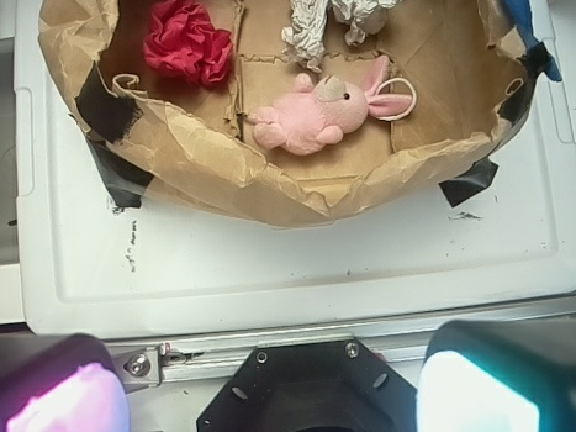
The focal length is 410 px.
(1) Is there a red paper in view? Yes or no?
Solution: Yes.
